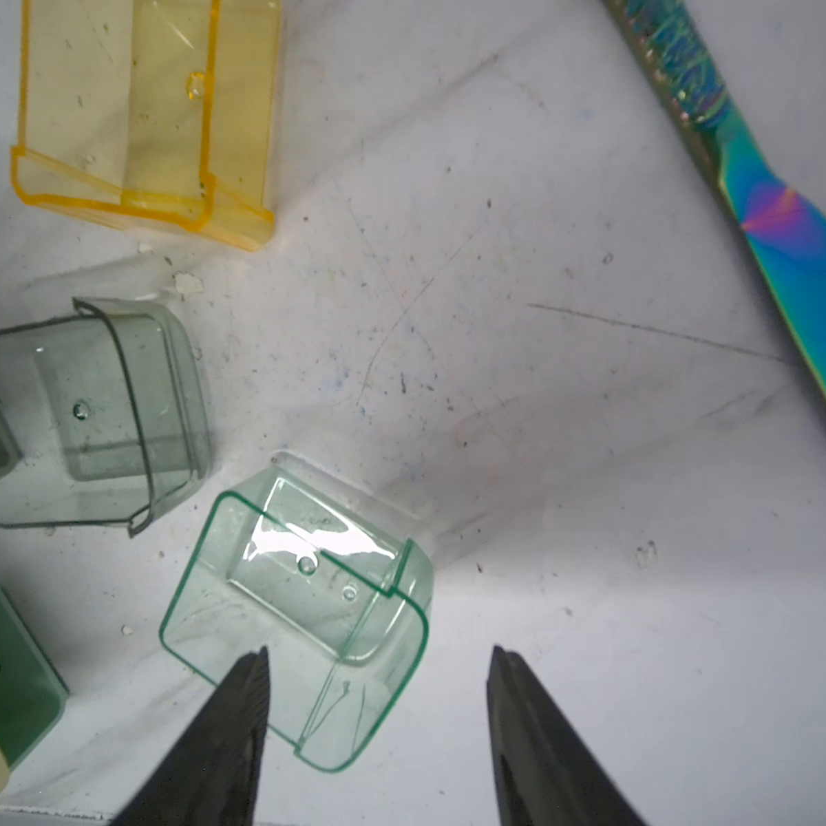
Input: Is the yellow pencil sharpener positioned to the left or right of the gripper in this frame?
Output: Left
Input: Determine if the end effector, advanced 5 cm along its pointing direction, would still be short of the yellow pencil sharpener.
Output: Yes
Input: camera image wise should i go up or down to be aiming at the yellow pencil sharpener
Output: Up
